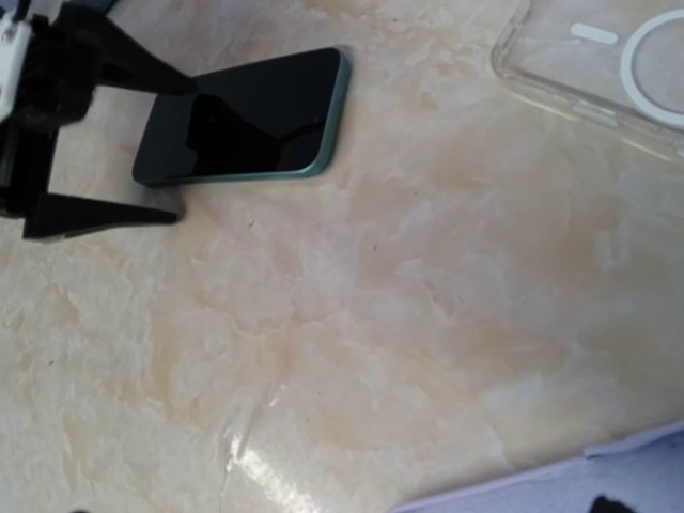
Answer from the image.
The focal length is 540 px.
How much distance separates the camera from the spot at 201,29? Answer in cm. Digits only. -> 34.8
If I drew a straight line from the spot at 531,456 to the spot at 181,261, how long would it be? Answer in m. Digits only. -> 0.204
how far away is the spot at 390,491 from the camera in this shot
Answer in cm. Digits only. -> 20.1
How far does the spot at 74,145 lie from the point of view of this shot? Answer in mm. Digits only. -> 395
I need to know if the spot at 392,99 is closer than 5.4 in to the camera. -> no
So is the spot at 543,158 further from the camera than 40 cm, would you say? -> no
